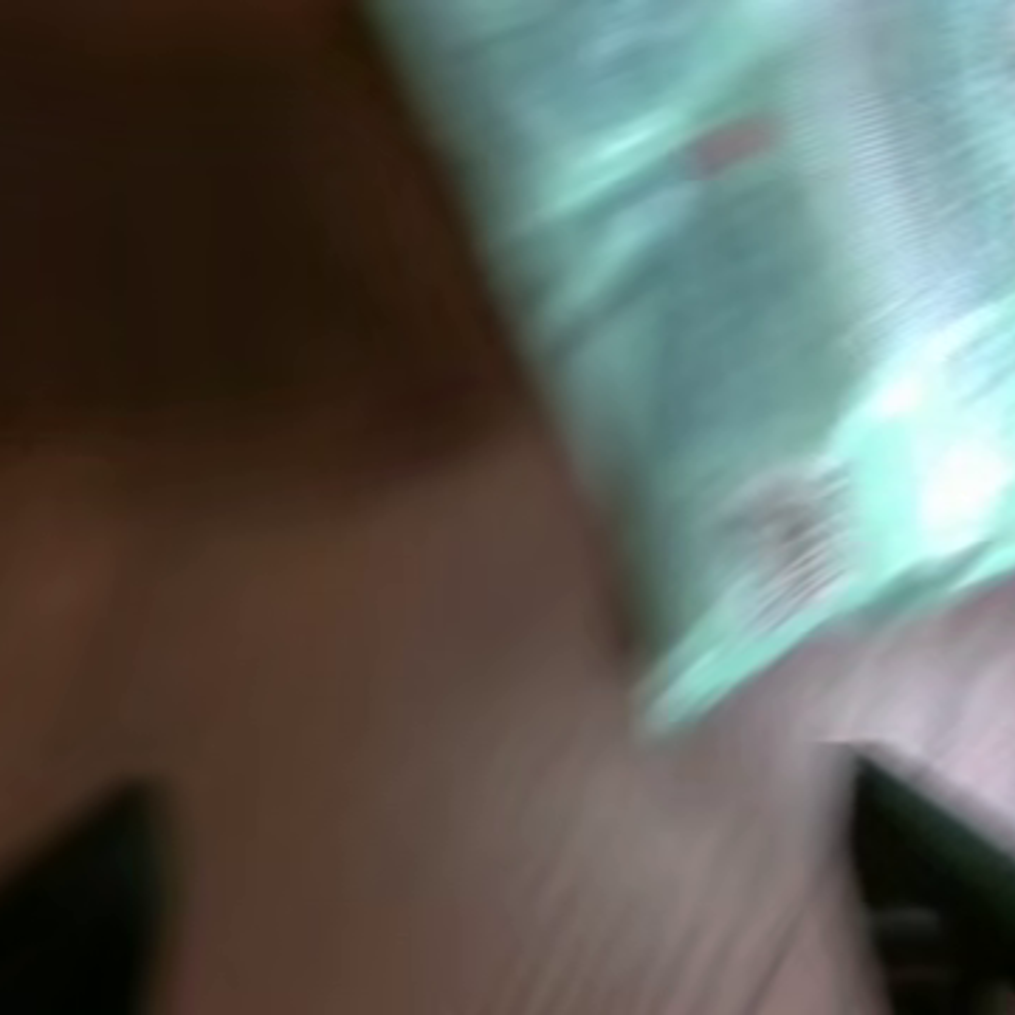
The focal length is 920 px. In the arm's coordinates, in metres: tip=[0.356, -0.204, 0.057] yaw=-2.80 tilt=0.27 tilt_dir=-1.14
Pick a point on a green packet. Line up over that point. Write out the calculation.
Green packet: pixel (827, 339)
Spot straight below the gripper: (490, 635)
Offset right in the picture ≈ 0.055 m
Offset up in the picture ≈ 0.053 m
Picture right, in the arm's axes = (cos(yaw), sin(yaw)) = (cos(-2.80), sin(-2.80)) = (-0.942, -0.335)
Picture up, in the arm's axes = (-sin(yaw), cos(yaw)) = (0.335, -0.942)
Move = offset right · picture right + offset up · picture up = 0.055 · (-0.942, -0.335) + 0.053 · (0.335, -0.942) = (-0.034, -0.068) m
New position = tip + move = (0.356, -0.204) + (-0.034, -0.068) = (0.322, -0.272) m
Length of the move = √((-0.034)² + (-0.068)²) = 0.076 m
Already lined up (within 0.02 m)? 0.076 ≥ 0.02, so no
